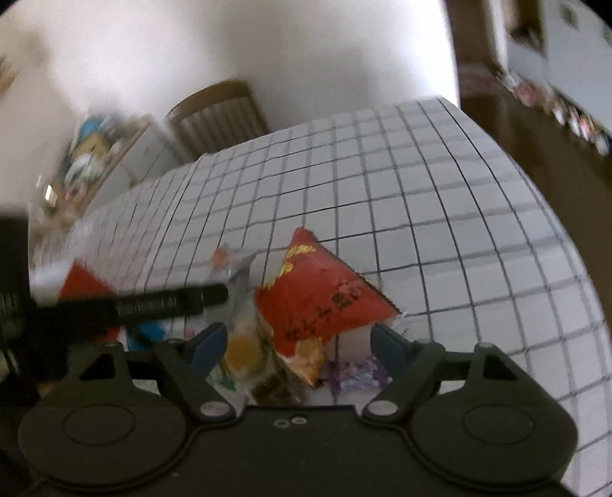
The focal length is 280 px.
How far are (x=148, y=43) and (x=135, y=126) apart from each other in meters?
0.39

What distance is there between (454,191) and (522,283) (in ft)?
0.41

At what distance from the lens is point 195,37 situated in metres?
0.77

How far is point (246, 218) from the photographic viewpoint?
0.36 meters

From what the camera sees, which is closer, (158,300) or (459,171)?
(158,300)

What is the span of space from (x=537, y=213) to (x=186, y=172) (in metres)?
0.58

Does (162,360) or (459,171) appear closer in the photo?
(162,360)

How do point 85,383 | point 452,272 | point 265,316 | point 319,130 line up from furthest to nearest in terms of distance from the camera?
1. point 319,130
2. point 452,272
3. point 265,316
4. point 85,383

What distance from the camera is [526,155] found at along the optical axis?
46.25 inches

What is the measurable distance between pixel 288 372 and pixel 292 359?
0.048ft

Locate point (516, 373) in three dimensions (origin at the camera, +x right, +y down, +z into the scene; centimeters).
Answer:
(6.5, 3.4, 6.2)

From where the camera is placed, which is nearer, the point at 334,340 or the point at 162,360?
the point at 162,360

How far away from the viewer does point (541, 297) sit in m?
0.17

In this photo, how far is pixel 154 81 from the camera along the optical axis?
0.90 meters

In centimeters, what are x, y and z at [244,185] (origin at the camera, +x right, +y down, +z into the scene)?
(-8.3, -11.1, 41.2)

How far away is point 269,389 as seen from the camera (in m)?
0.19

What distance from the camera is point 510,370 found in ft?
0.21

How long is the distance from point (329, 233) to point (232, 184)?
0.21m

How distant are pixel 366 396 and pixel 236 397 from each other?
0.11m

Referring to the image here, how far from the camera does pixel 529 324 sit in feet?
0.54

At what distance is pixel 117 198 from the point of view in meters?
0.62

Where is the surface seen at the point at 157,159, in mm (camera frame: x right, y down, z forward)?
(-612, -429, 1067)

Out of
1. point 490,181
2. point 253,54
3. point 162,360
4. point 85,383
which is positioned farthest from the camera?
point 253,54
